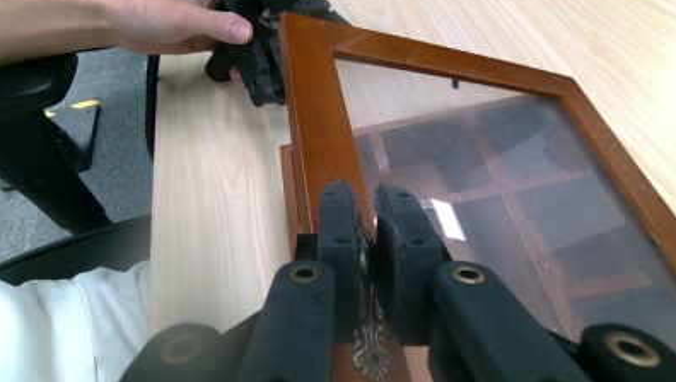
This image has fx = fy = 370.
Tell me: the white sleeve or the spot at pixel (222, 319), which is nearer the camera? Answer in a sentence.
That would be the spot at pixel (222, 319).
